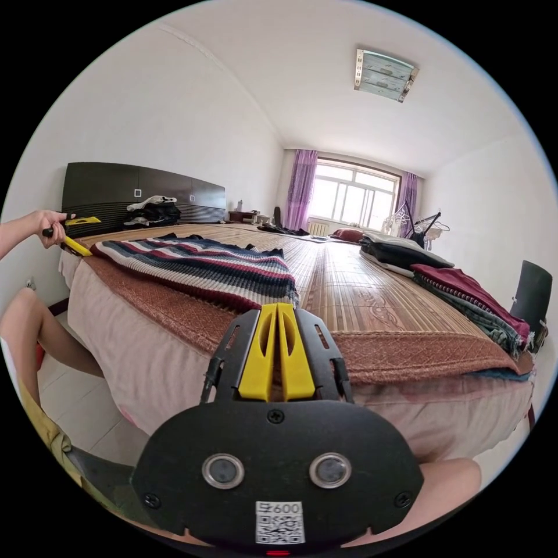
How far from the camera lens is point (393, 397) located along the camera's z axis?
0.137 m

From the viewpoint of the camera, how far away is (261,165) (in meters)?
3.809

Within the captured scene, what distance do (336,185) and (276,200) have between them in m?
2.154

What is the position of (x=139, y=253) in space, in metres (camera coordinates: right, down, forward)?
(-0.452, -0.108, 0.421)

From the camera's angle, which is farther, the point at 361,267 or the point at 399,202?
the point at 399,202

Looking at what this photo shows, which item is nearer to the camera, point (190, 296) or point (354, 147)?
point (190, 296)

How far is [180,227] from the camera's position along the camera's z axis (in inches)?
52.91

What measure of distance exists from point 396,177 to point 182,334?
667.6cm

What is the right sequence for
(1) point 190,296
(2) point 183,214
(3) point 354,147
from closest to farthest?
(1) point 190,296
(2) point 183,214
(3) point 354,147

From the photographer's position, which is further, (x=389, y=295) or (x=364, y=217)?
(x=364, y=217)

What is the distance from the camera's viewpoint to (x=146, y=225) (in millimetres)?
1169

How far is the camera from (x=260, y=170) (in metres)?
3.859

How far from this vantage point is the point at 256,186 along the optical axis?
393.5 centimetres

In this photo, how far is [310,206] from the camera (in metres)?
5.111

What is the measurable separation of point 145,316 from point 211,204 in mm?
3021

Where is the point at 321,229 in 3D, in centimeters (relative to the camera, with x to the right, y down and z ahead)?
(144.5, -189.9, 522.4)

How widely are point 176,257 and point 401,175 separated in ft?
21.662

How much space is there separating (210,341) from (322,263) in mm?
563

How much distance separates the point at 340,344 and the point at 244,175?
165.51 inches

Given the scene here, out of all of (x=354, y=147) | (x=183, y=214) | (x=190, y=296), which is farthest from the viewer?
(x=354, y=147)

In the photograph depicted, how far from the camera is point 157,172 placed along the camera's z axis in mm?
1470

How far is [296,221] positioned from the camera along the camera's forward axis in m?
5.254

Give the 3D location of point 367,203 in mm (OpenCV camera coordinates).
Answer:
(3034, -2820, 4729)
